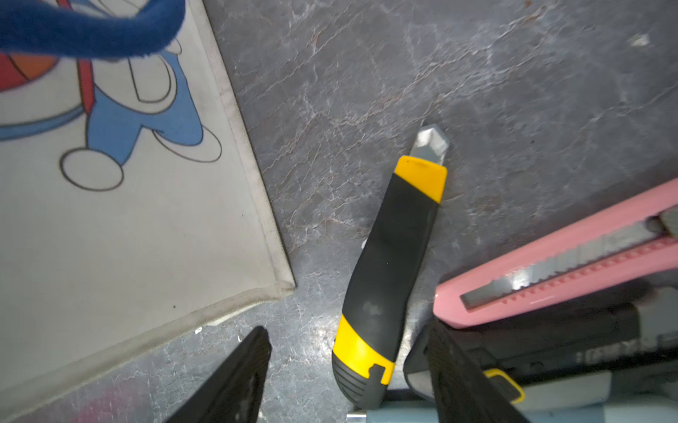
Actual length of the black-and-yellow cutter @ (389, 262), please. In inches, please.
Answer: 6.2 inches
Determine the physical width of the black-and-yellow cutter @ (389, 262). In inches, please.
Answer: 1.4 inches
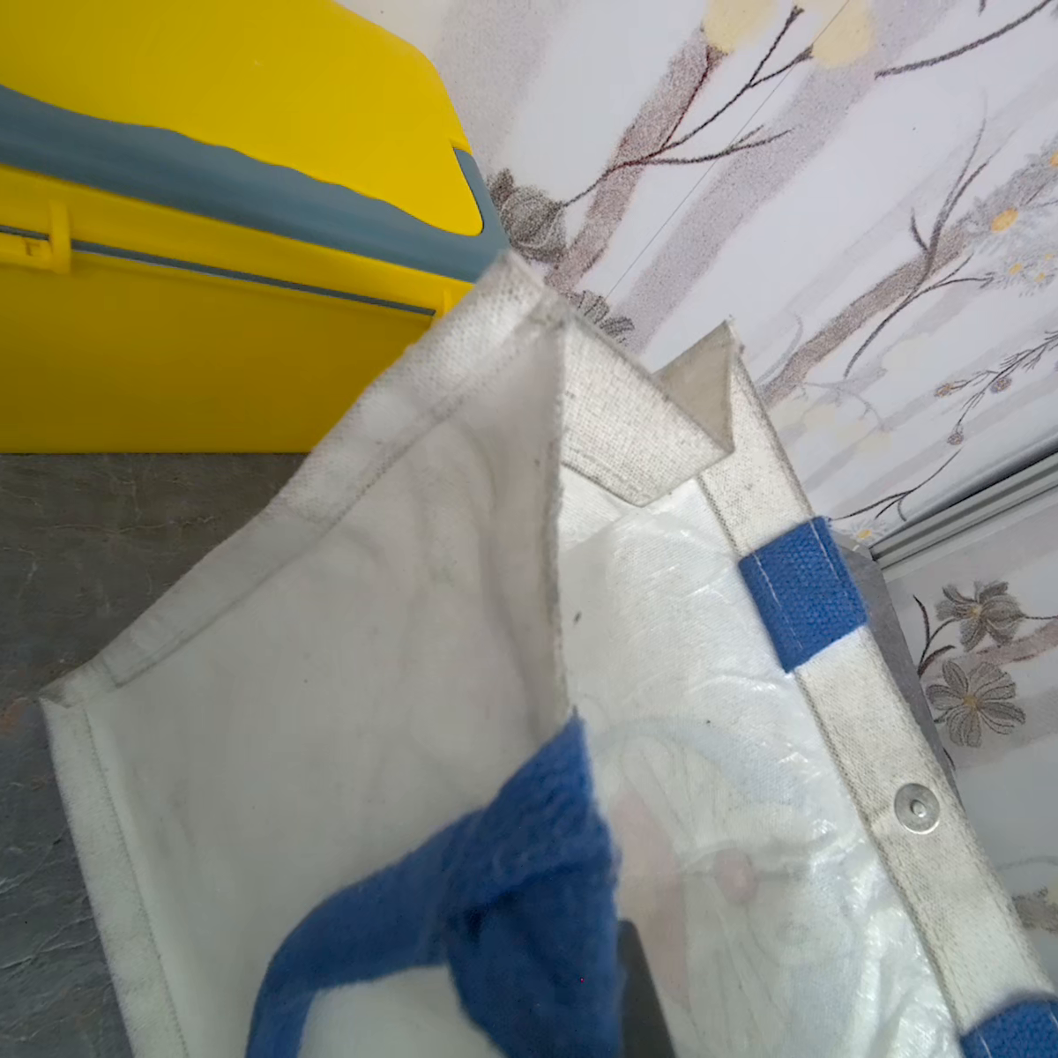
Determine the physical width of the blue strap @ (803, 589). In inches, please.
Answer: 1.3 inches
